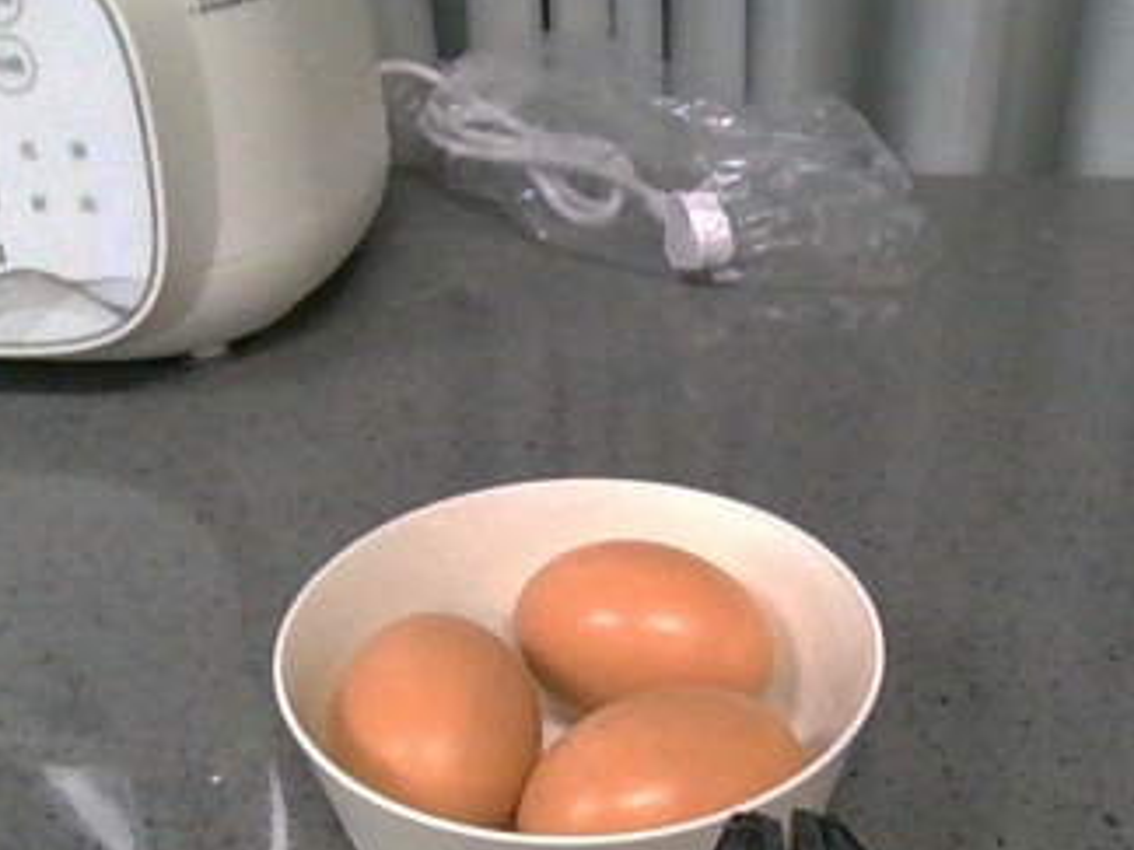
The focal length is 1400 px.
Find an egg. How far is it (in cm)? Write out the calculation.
Pixel: (670, 753)
Edges: (525, 787), (788, 729)
Apparent size = √((788 − 525)² + (787 − 729)²) = 269 px
Real size ≈ 5.0 cm
Depth = focal length × real size ÷ apparent size = 1400 × 5.0 ÷ 269 = 26.0 cm
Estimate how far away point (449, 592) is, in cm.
31.5
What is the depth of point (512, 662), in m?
0.287
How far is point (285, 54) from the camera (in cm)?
45.2
